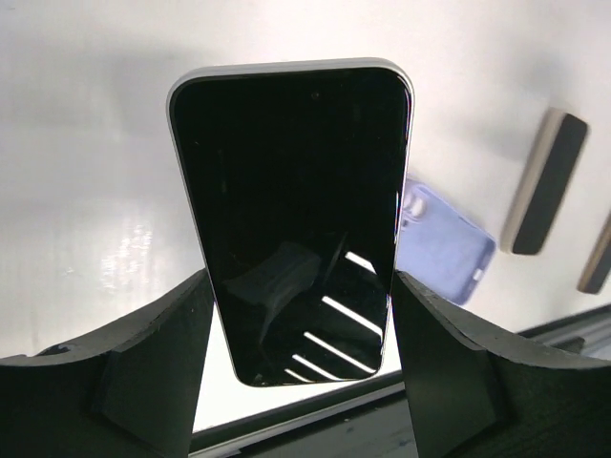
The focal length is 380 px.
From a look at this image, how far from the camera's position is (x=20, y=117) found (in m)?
0.150

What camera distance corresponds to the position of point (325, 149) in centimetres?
11.0

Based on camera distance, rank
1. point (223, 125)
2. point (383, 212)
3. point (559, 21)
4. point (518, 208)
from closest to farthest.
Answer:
point (223, 125) → point (383, 212) → point (559, 21) → point (518, 208)

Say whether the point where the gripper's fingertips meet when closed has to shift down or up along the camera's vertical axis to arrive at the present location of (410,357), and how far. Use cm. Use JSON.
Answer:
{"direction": "down", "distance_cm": 2.3}

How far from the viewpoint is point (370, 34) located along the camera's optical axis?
0.738ft

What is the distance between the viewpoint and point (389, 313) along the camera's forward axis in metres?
0.151

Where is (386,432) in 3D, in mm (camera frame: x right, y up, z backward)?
(80, -201, -379)

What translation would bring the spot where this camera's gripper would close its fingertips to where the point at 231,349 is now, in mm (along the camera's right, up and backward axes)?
(-30, -30, -4)

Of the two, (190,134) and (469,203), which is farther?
(469,203)

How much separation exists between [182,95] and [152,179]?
97 mm

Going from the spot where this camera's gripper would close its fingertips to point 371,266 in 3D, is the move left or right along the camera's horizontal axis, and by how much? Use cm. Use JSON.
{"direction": "right", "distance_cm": 2.5}

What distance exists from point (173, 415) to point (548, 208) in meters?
0.424

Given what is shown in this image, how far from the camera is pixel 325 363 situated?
15.9 centimetres

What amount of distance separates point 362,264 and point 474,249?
26.6cm

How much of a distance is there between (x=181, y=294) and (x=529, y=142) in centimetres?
36.3

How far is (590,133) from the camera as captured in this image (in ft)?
1.360

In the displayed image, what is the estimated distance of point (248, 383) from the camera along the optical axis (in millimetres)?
165

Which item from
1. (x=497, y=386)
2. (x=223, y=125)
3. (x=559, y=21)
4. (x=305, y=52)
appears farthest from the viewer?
(x=559, y=21)

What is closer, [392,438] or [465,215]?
[465,215]

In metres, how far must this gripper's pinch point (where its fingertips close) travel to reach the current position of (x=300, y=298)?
0.011

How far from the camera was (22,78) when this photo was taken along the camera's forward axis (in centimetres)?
14.7

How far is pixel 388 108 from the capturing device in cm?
10.3

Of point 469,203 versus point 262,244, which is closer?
point 262,244

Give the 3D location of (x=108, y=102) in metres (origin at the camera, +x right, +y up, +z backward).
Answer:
(-0.088, 0.059, -0.165)

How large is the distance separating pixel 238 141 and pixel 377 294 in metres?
0.077

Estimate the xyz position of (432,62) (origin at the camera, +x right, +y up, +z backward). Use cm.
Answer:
(8.7, 12.0, -25.8)
